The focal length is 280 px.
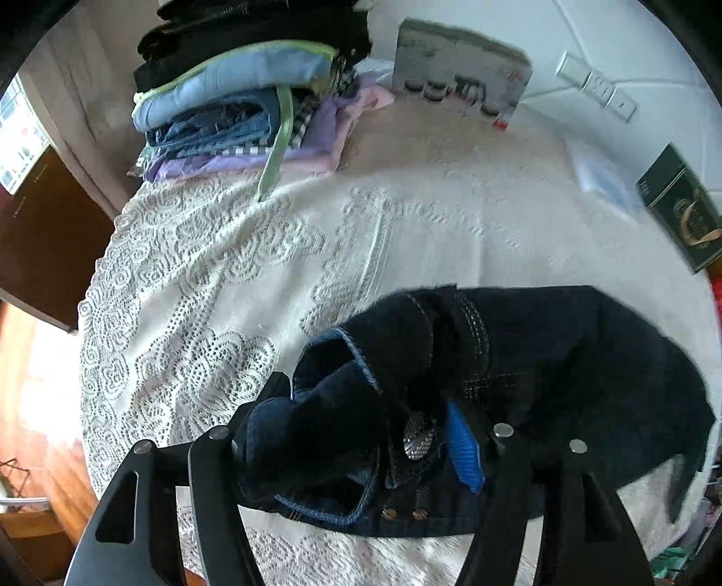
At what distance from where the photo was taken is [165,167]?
0.908ft

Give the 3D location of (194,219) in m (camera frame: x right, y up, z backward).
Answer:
(-0.199, 0.101, -0.281)

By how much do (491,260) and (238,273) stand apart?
0.264 m

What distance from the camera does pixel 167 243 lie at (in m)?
0.271

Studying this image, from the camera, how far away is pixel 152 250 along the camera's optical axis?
0.884 ft

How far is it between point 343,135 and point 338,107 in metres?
0.044

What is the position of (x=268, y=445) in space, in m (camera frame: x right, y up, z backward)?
(-0.028, -0.043, -0.073)

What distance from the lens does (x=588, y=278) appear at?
266 millimetres

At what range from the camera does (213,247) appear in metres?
0.266

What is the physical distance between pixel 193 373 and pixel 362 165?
29.9 centimetres

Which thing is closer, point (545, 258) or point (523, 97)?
point (545, 258)

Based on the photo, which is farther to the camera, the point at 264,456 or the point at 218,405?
the point at 218,405

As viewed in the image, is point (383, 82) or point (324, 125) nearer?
point (324, 125)

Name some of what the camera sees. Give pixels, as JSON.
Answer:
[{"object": "pale blue packet", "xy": [600, 176]}, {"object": "grey box", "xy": [460, 72]}, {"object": "dark box", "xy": [682, 212]}]

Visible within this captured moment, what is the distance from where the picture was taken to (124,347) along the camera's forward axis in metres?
0.227

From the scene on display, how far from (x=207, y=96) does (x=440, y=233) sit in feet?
1.007

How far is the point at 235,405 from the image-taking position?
21.5 cm

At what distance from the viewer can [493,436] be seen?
70 millimetres
